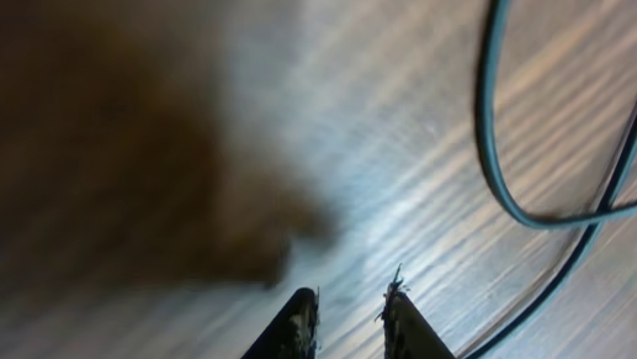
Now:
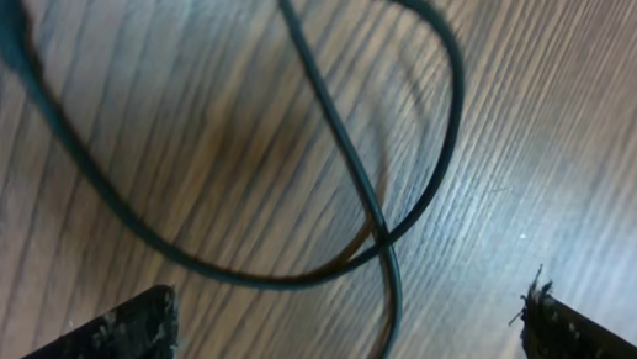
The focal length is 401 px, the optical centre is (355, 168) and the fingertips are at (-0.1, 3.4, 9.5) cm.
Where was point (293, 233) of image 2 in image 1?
[556, 167]
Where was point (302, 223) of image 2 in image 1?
[567, 161]
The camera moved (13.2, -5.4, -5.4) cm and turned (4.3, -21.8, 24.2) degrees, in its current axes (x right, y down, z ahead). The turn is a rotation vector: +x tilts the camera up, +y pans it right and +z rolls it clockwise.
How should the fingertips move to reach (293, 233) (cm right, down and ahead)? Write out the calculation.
Match in image 1: (556, 167)
Lens distortion: small
Without the rotation = (556, 167) rotated by (-4.3, 21.8, -24.2) degrees = (779, 53)
Parallax in x = 779 - 293 = 486 px
Pixels from centre = 779 - 355 = 424 px
Depth = (focal length × move right - pixels from centre × move ahead) / parallax = (401 × 13.2 - 424 × (-5.4)) / 486 = (5293.2 - (-2289.6)) / 486 = 7582.8 / 486 = 15.6 cm
Right of the camera = (x - centre x) × depth / focal length = (293 - 355) × 15.6 / 401 = -2.4 cm
Down from the camera = (y - centre y) × depth / focal length = (233 - 168) × 15.6 / 401 = 2.5 cm
Offset = (right, down, depth) - fingertips = (-2.4, 2.5, 15.6) - (-0.1, 3.4, 9.5) = (-2.3, -0.9, 6.1) cm
Is that point where the fingertips would close? no
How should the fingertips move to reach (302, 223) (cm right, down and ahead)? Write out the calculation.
Match in image 1: (567, 161)
Lens distortion: small
Without the rotation = (567, 161) rotated by (-4.3, 21.8, -24.2) degrees = (792, 38)
Parallax in x = 792 - 302 = 490 px
Pixels from centre = 792 - 355 = 437 px
Depth = (focal length × move right - pixels from centre × move ahead) / parallax = (401 × 13.2 - 437 × (-5.4)) / 490 = (5293.2 - (-2359.8)) / 490 = 7653 / 490 = 15.6 cm
Right of the camera = (x - centre x) × depth / focal length = (302 - 355) × 15.6 / 401 = -2.1 cm
Down from the camera = (y - centre y) × depth / focal length = (223 - 168) × 15.6 / 401 = 2.1 cm
Offset = (right, down, depth) - fingertips = (-2.1, 2.1, 15.6) - (-0.1, 3.4, 9.5) = (-2.0, -1.3, 6.1) cm
Is that point where the fingertips would close? no
